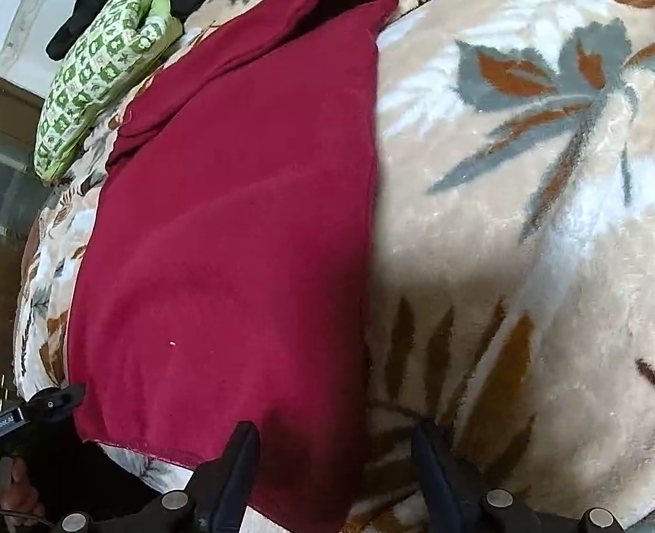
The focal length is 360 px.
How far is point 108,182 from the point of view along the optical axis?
371 millimetres

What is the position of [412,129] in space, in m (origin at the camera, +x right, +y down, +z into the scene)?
(0.041, -0.068, 0.164)

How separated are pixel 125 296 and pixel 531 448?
258 mm

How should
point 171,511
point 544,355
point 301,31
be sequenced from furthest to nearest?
point 301,31
point 544,355
point 171,511

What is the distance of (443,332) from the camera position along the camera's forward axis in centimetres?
11.7

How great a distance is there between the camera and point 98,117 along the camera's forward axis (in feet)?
2.03

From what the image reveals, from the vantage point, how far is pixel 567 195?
0.321 ft

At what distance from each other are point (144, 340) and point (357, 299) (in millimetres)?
153

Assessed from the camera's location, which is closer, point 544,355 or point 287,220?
point 544,355

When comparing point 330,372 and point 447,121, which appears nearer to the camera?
point 330,372

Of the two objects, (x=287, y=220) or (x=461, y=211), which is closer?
(x=461, y=211)

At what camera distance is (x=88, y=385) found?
25.0cm

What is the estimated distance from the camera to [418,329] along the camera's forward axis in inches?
4.81

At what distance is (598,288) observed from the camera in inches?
3.58

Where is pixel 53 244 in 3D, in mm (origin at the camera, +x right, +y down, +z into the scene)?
(-468, -64, 487)

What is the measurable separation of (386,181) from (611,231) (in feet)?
0.32

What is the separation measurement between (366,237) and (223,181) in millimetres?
120

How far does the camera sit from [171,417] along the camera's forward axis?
0.559 ft

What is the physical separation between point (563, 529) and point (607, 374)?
0.163 feet

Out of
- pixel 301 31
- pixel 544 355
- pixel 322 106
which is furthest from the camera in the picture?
pixel 301 31

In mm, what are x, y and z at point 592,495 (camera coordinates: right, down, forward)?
(79, 61, 67)

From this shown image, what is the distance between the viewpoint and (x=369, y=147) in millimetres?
167

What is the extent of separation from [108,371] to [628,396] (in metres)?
0.31
